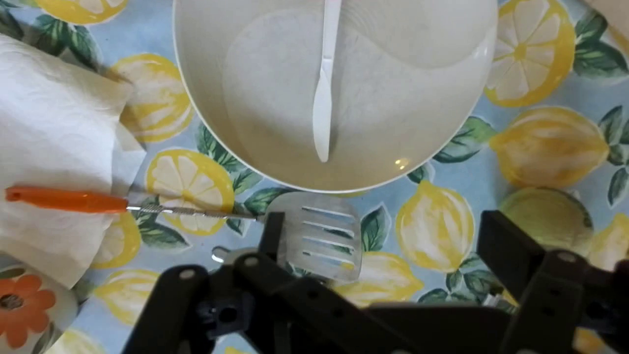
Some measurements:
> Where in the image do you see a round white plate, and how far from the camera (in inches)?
(417, 107), 11 inches
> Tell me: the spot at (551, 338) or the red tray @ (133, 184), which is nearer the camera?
There isn't a red tray in this view.
